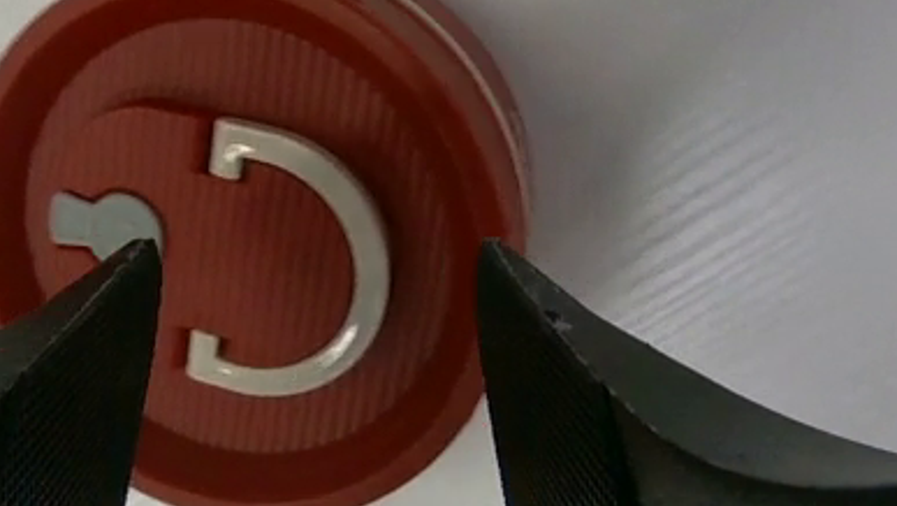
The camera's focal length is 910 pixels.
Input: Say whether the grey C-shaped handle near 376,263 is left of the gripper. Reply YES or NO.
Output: NO.
